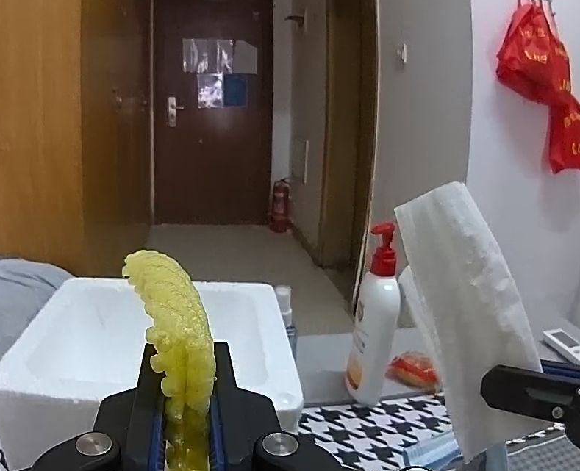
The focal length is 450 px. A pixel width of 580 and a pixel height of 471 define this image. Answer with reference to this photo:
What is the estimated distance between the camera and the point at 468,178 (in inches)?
57.89

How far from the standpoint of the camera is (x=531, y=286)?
1.660 metres

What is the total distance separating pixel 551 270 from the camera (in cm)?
166.8

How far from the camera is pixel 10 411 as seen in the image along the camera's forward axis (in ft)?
0.663

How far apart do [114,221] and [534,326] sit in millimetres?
1747

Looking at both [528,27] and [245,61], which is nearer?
[528,27]

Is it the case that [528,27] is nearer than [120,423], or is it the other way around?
[120,423]

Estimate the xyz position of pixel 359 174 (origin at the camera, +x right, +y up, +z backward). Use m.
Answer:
(0.440, 0.372, -2.777)

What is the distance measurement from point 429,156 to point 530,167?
41.2 centimetres

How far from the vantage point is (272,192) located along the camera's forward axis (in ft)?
13.146

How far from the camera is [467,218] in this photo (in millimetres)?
178

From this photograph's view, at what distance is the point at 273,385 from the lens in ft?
0.797

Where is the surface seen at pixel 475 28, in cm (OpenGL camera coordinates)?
(66.5, 68.2, -133.8)

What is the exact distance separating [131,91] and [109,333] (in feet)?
7.896

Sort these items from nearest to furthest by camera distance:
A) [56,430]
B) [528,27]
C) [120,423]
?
1. [120,423]
2. [56,430]
3. [528,27]

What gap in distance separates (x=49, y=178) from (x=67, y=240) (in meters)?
0.218

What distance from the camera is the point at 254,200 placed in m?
4.032

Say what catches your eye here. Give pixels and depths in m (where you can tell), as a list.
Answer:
- white foam box (34,359): 0.243 m
- yellow foam net (176,322)
- cloth (467,292): 0.175 m
